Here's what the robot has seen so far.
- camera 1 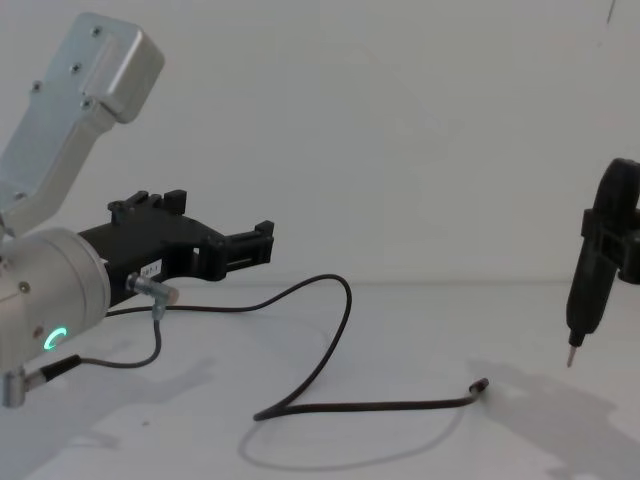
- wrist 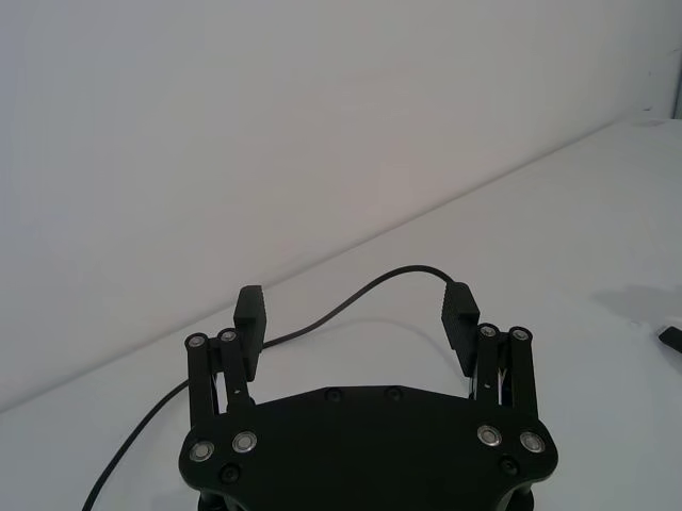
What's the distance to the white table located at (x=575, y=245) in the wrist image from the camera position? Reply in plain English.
It's roughly 41.5 centimetres from the lens.

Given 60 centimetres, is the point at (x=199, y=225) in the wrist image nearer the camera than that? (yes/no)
Yes.

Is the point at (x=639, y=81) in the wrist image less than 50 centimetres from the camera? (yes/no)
No.

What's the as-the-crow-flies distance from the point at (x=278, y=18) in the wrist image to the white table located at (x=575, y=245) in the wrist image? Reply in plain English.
35.4 centimetres

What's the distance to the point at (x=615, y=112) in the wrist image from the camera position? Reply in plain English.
Approximately 69.9 centimetres.

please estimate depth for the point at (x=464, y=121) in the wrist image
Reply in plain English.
Roughly 52.6 centimetres.

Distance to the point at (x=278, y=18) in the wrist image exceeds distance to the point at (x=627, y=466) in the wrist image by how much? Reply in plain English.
The gap is 14.0 centimetres.

